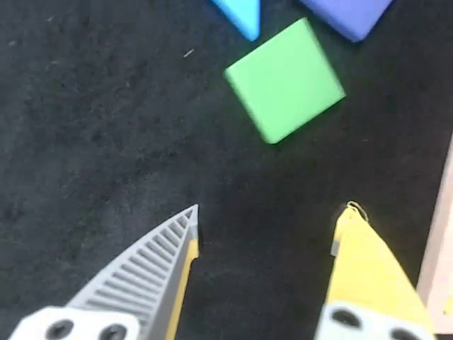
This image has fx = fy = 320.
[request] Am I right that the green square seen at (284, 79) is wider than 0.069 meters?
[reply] No.
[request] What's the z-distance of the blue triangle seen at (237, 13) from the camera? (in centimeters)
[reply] ~11.9 centimeters.
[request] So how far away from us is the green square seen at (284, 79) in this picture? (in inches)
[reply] ~4.9 inches.
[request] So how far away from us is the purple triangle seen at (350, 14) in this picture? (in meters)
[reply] ~0.123 meters.
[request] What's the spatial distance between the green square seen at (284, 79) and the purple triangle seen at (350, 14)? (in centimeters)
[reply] ~3.4 centimeters.
